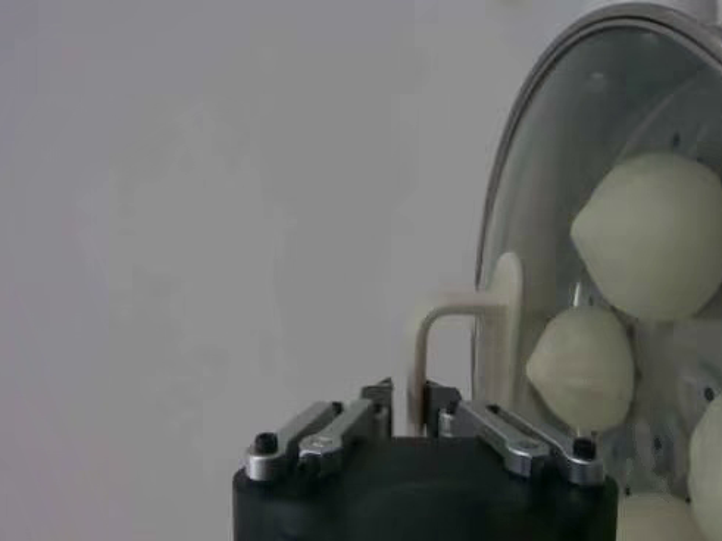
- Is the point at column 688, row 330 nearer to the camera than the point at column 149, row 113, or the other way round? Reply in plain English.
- Closer: the point at column 688, row 330
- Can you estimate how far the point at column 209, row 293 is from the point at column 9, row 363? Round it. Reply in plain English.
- Estimated: 21 cm.
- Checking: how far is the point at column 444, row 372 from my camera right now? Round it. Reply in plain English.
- The camera is 50 cm from the point at column 444, row 372.
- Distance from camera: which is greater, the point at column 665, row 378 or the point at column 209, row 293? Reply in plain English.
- The point at column 209, row 293 lies farther out.
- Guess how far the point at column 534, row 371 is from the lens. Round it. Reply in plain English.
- It's about 28 cm away.
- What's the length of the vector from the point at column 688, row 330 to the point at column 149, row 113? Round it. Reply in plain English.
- Roughly 49 cm in a straight line.
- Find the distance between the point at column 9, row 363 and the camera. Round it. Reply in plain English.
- It's about 50 cm away.
